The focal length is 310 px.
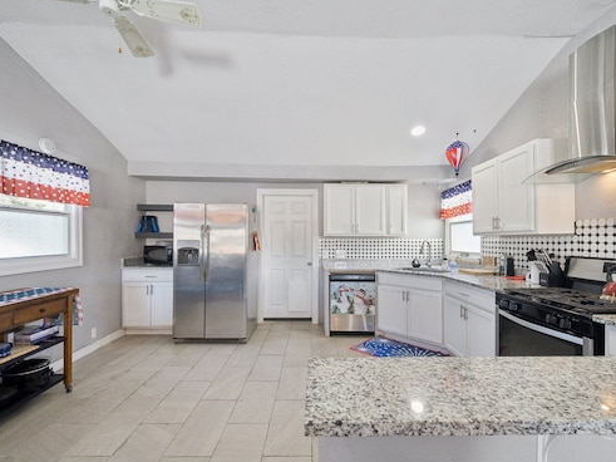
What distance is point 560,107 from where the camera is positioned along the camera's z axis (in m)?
2.50

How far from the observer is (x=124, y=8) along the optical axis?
189 centimetres

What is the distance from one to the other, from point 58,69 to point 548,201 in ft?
14.1

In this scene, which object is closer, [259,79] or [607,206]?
[607,206]

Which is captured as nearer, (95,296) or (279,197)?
(95,296)

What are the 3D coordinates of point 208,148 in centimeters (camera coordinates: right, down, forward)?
(-122, -101, 402)

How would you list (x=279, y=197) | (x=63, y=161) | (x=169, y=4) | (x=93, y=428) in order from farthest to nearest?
(x=279, y=197) → (x=63, y=161) → (x=93, y=428) → (x=169, y=4)

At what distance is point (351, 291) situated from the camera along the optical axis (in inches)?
155

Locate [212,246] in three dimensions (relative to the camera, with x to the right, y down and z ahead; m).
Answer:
(-1.13, 0.20, 3.81)

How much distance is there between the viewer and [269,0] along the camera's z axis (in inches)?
80.2

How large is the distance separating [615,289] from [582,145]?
0.87 metres

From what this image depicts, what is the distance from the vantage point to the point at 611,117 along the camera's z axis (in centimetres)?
176

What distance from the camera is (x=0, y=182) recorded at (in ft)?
8.06

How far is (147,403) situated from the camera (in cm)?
235

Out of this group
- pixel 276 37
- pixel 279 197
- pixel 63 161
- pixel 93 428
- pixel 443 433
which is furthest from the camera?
pixel 279 197

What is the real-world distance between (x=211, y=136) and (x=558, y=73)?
3.42m

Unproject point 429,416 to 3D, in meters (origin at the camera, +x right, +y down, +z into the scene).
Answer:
(0.21, 0.32, 0.52)

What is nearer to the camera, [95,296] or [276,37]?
[276,37]

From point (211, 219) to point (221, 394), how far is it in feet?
6.63

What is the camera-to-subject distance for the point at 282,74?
2963 mm

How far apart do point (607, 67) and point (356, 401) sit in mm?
2401

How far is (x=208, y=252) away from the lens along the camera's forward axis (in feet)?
12.5

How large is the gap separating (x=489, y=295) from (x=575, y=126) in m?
1.25
